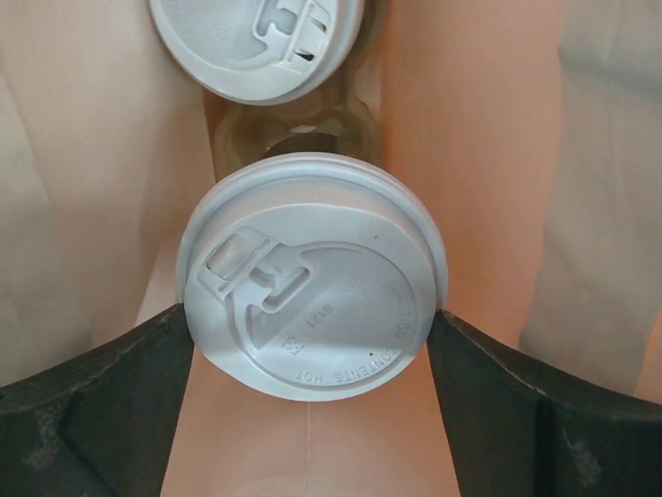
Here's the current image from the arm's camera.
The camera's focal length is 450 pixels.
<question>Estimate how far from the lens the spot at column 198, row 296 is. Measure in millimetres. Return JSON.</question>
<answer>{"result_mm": 132}</answer>
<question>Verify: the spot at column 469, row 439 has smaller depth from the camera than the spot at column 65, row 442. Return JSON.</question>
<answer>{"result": false}</answer>
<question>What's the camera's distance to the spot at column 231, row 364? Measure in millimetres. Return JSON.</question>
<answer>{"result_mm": 144}</answer>
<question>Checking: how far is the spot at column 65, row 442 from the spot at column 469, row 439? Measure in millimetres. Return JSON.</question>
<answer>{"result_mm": 85}</answer>
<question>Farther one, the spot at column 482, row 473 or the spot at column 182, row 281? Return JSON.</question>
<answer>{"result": "spot at column 182, row 281"}</answer>
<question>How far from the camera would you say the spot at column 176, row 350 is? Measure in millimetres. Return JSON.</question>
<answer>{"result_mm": 127}</answer>
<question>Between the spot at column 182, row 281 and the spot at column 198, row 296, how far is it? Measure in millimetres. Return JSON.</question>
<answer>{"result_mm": 7}</answer>
